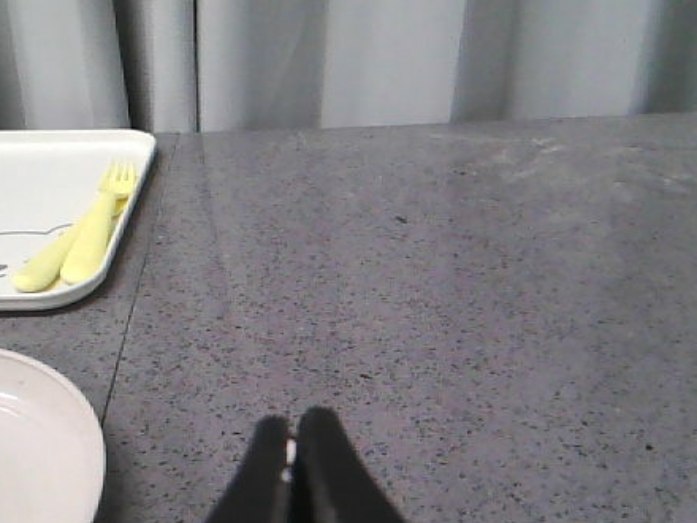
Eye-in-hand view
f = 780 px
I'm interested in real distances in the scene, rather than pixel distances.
- the spot at column 434, row 439 to the spot at column 303, row 322 straight line: 11 cm.
- the spot at column 434, row 439 depth from viewpoint: 35 cm.
- the spot at column 438, row 76 distance from lens: 69 cm.
